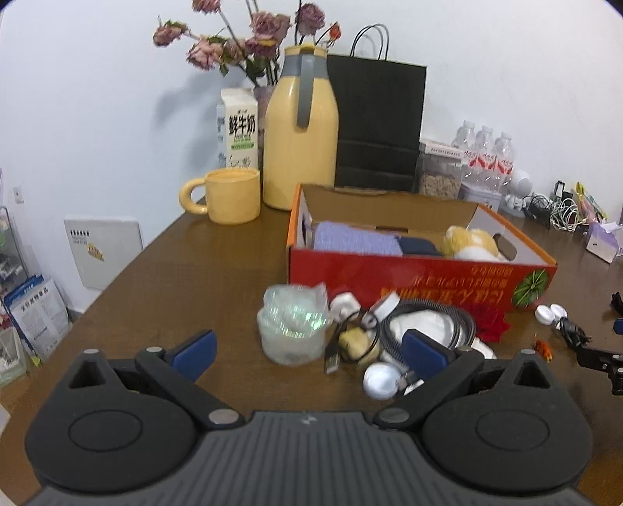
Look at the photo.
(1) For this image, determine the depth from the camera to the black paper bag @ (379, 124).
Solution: Around 57.9 cm
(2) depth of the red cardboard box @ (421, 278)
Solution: Around 26.6 cm
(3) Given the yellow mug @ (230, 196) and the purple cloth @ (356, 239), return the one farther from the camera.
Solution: The yellow mug
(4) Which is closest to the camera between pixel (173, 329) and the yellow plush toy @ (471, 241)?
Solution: Pixel (173, 329)
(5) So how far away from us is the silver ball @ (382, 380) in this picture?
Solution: Around 20.4 cm
